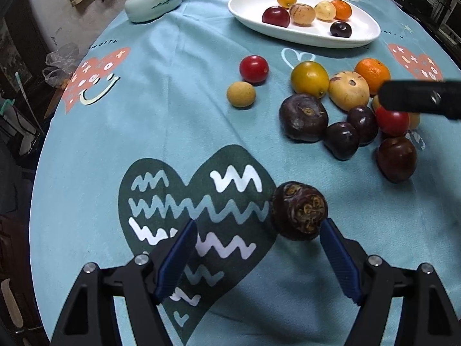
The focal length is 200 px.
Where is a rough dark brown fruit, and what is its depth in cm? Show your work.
Position in the image: (299, 208)
Edges: (290, 239), (306, 184)
Span in the image = √((306 − 290)² + (239 − 184)²) = 57 px
True span ≈ 3.9 cm
Depth = focal length × true span / span in the image = 200 × 3.9 / 57 = 13.7 cm
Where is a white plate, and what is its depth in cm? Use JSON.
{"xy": [247, 6], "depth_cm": 26.2}
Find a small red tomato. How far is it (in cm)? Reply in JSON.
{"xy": [253, 67], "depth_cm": 17.8}
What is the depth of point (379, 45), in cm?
24.4
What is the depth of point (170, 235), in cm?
13.2
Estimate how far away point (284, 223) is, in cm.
12.5
